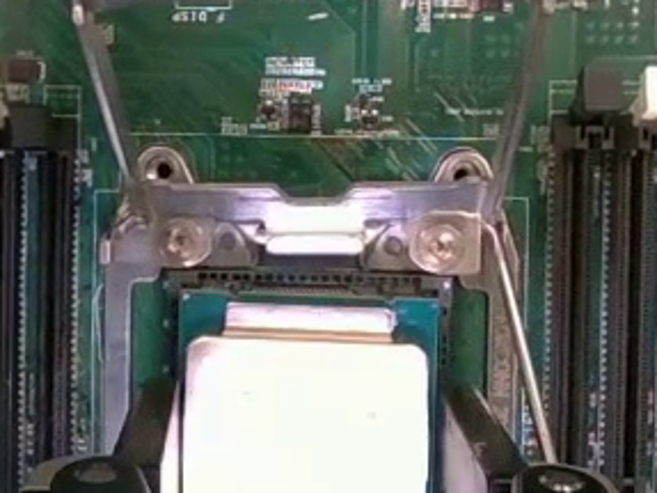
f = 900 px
- Measure how far the surface at (140, 108) and the open socket at (298, 285) are from each other. [cm] Round it.
- approx. 4 cm
- how far away is the cpu at (307, 445) from the camera in this shot
[cm] Round it.
- approx. 15 cm
- In this photo, does the surface at (140, 65) lie less than 7.9 cm from the point the shot was taken from?
- no
- How much distance separates the camera from the open socket at (298, 285) (cm)? Round it.
- approx. 17 cm
- How far apart are the cpu at (307, 445) and the surface at (635, 455) in real space, point to point (cm)? Round it.
- approx. 6 cm
- What's the camera depth reading for the surface at (635, 455) (cm)? Round it.
- approx. 17 cm
